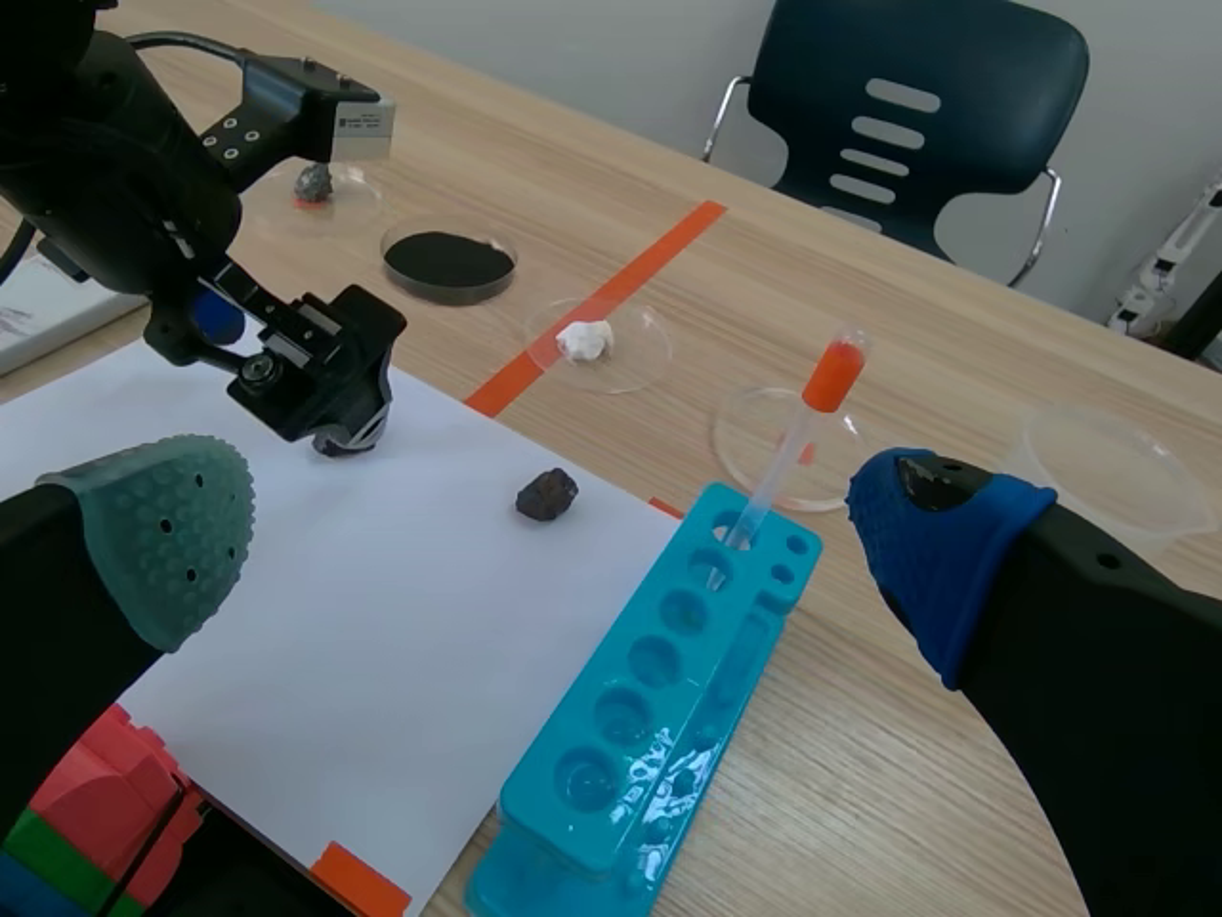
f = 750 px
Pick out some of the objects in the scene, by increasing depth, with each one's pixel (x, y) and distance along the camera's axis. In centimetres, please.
1. green plastic block: [33, 843]; 19.5 cm
2. blue test tube rack: [600, 807]; 20.4 cm
3. red plastic block: [109, 791]; 21.3 cm
4. plastic tube with orange cap: [841, 363]; 22.8 cm
5. white paper sheet: [394, 637]; 30.4 cm
6. dark brown rock: [552, 493]; 34.6 cm
7. clear petri dish: [751, 425]; 43.0 cm
8. white powder clump: [579, 341]; 43.7 cm
9. clear petri dish: [640, 354]; 45.8 cm
10. clear petri dish: [1100, 465]; 46.2 cm
11. petri dish with black powder: [443, 260]; 48.4 cm
12. clear petri dish: [273, 209]; 49.7 cm
13. dark brown rock: [314, 186]; 50.0 cm
14. dark blue chair: [888, 113]; 109.1 cm

